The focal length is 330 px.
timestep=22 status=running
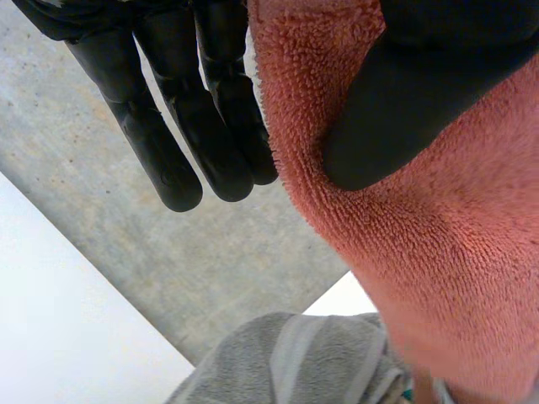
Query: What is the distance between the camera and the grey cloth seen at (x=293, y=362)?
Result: That's 312 mm.
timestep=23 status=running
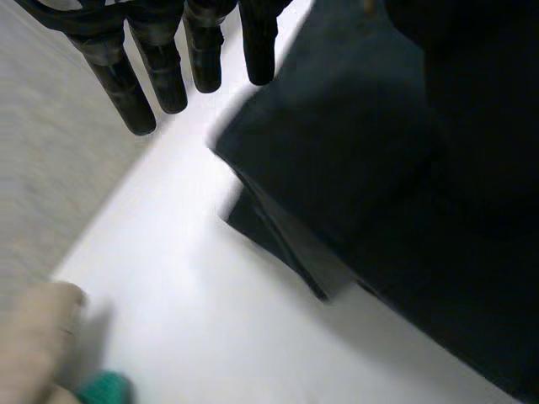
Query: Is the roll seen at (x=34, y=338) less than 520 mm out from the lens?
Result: Yep.
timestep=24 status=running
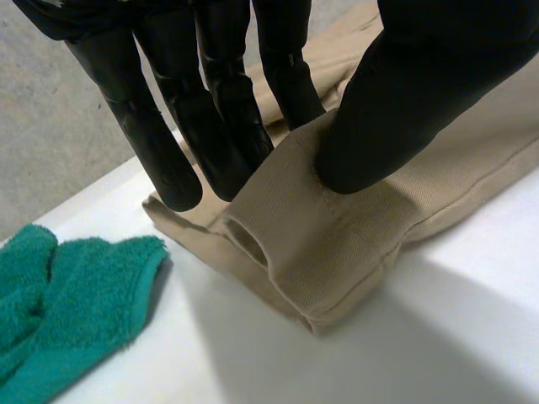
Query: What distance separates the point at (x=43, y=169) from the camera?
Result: 549 mm, roughly.
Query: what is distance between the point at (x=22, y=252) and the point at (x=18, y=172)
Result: My estimate is 390 mm.
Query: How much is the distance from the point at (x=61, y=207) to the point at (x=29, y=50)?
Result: Close to 245 mm.
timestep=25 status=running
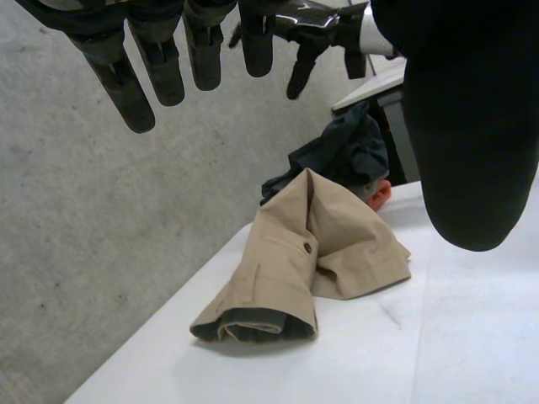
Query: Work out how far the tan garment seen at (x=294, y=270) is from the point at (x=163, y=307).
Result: 399 mm or so.
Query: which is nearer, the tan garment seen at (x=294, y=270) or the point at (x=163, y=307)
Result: The tan garment seen at (x=294, y=270) is nearer the lens.
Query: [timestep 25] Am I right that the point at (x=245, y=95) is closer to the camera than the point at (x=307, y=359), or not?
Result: Nope.
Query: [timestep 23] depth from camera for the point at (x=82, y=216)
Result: Close to 546 mm.
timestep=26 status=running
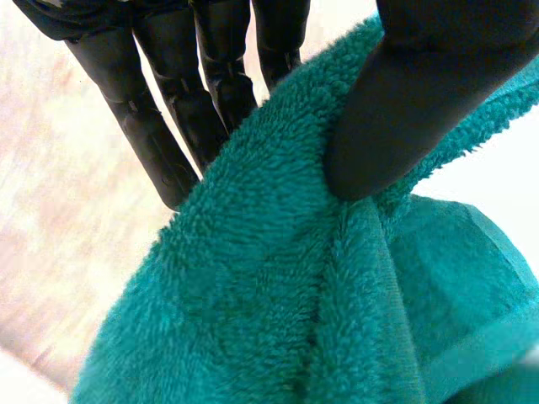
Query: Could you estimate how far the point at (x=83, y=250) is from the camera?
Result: Close to 480 mm.
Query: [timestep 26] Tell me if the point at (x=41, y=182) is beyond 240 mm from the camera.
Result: Yep.
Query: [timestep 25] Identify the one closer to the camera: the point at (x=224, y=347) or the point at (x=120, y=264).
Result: The point at (x=224, y=347).
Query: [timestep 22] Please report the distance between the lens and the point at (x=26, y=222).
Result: Close to 619 mm.
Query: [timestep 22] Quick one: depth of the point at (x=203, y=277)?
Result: 705 mm or so.
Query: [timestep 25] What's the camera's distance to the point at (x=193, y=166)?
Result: 879 mm.
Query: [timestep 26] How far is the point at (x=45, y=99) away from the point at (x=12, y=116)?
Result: Estimated: 47 mm.
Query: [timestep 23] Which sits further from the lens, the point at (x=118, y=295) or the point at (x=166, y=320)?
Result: The point at (x=118, y=295) is farther.
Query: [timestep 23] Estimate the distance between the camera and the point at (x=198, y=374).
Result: It's roughly 198 mm from the lens.
